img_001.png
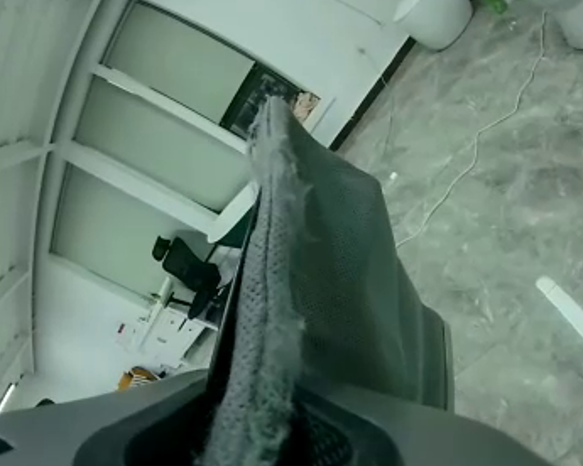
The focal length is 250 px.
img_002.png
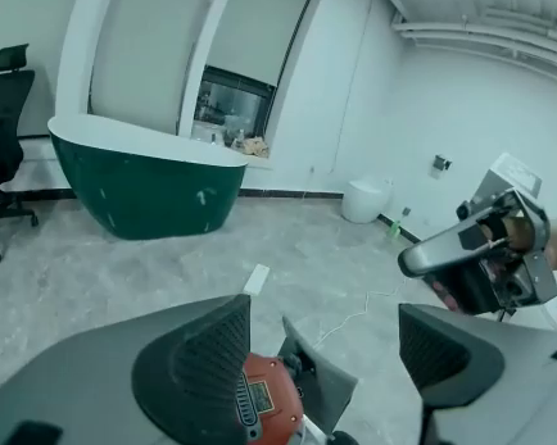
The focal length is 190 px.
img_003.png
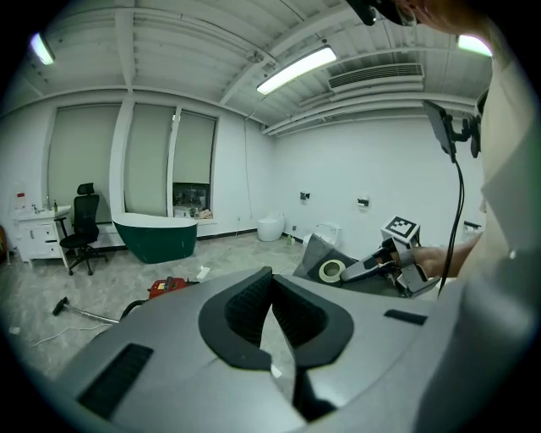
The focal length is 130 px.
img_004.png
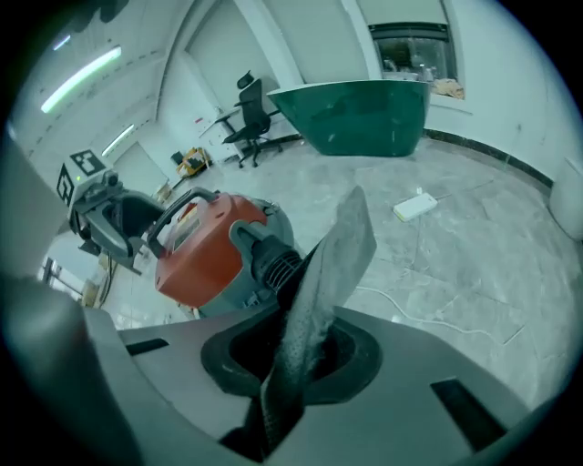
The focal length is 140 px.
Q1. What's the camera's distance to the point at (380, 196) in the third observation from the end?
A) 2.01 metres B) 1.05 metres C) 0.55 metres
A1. A

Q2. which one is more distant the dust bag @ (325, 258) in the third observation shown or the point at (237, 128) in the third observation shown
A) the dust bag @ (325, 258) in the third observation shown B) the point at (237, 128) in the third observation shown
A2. B

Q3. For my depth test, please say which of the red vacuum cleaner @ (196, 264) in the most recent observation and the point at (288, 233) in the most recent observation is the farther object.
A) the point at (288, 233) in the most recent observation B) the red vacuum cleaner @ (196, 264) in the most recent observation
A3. A

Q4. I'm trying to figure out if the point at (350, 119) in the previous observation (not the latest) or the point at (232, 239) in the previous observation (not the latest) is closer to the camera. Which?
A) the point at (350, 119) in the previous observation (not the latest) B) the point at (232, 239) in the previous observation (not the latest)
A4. A

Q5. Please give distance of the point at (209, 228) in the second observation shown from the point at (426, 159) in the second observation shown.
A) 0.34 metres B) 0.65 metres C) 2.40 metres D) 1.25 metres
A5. C

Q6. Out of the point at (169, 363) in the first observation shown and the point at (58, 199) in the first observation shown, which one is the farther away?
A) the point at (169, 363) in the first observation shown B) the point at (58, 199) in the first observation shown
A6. A

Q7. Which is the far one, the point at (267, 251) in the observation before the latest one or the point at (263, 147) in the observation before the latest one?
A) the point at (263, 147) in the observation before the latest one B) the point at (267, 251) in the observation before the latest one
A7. A

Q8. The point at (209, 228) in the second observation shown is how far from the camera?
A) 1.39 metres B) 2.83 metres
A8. A

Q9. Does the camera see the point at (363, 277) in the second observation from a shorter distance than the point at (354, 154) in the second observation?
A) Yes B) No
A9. A

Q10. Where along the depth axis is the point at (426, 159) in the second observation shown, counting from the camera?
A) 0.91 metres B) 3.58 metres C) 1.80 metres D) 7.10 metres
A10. C

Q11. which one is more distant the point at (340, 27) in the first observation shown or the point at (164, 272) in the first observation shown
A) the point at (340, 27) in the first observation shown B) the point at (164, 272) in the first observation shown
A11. B

